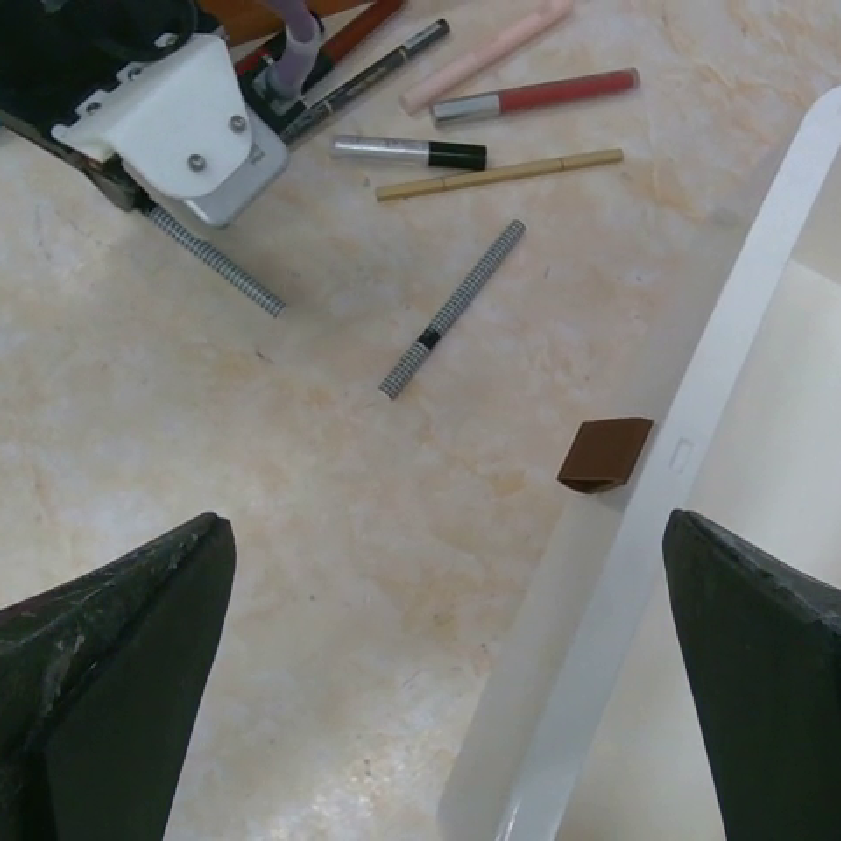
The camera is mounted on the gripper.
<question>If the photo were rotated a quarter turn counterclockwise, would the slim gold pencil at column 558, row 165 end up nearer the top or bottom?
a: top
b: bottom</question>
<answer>a</answer>
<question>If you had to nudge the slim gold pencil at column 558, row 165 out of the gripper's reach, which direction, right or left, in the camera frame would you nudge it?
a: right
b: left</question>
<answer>a</answer>
